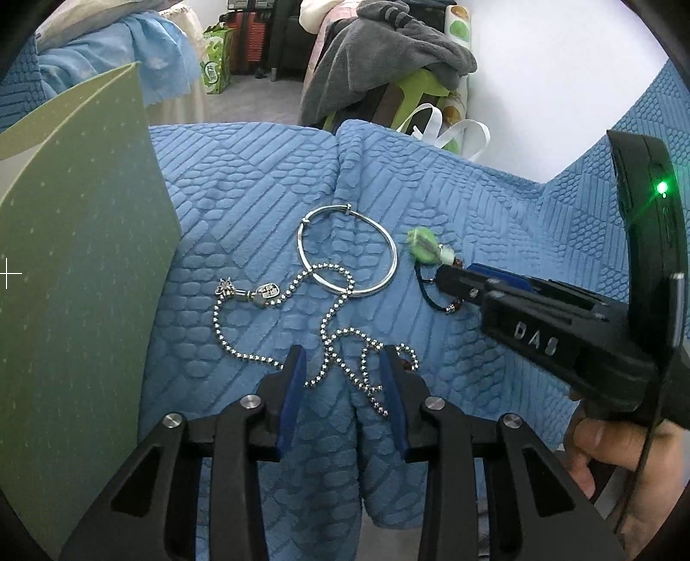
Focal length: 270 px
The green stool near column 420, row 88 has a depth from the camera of four hundred seventy-nine millimetres.
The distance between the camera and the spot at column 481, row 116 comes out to five hundred eighty-two millimetres.
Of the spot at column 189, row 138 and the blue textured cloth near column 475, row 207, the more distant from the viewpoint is the blue textured cloth near column 475, row 207.
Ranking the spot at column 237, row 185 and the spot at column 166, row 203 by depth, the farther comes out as the spot at column 237, row 185.
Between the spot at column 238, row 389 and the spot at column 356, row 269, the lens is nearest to the spot at column 238, row 389.
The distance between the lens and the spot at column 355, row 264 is one hundred sixty millimetres.
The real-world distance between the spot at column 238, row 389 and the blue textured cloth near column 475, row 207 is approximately two hundred sixty-three millimetres.
